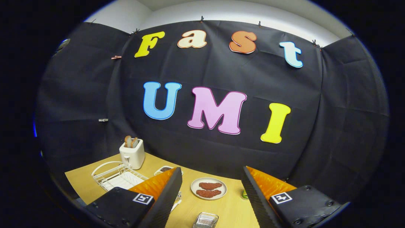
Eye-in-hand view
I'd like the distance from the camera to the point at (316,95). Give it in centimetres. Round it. 59 centimetres
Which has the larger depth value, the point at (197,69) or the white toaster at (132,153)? the point at (197,69)
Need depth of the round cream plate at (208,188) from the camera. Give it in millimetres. 529 millimetres
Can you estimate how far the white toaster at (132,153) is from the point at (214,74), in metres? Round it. 0.73 metres
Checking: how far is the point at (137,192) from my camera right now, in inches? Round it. 3 inches
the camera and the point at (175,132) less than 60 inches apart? yes
